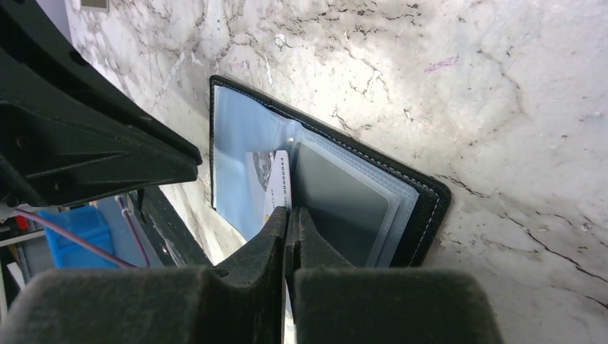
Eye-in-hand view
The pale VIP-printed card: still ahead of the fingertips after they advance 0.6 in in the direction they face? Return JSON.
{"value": true}
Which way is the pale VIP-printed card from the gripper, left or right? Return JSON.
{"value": "left"}
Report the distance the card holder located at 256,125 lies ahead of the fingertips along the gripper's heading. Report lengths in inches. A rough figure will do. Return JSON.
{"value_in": 2}
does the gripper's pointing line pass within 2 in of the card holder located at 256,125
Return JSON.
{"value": true}
